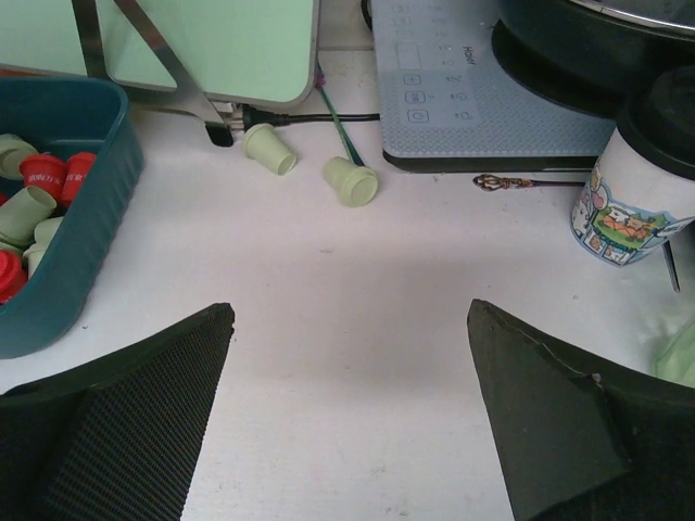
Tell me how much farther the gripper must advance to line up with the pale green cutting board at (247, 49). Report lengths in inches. 11.0 in
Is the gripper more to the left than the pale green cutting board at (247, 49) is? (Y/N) N
